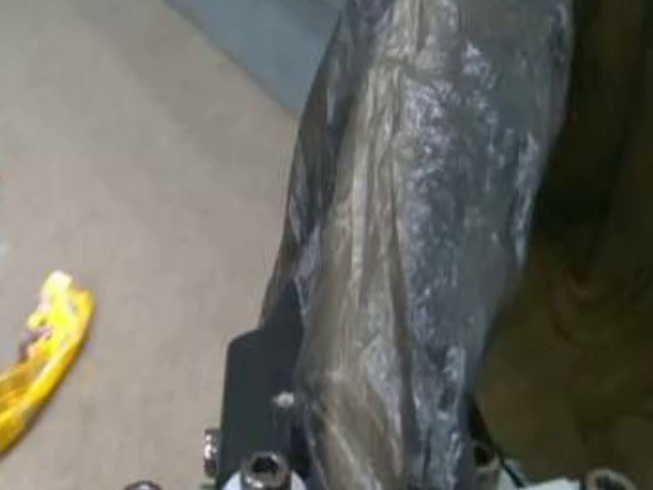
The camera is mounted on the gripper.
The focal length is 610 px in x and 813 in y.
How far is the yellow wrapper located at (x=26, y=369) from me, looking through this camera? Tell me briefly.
Maybe 23.9 in.
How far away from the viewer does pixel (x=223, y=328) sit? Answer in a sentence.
I'd say 26.5 in.
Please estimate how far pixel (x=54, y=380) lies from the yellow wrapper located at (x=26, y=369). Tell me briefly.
Around 1.1 in.
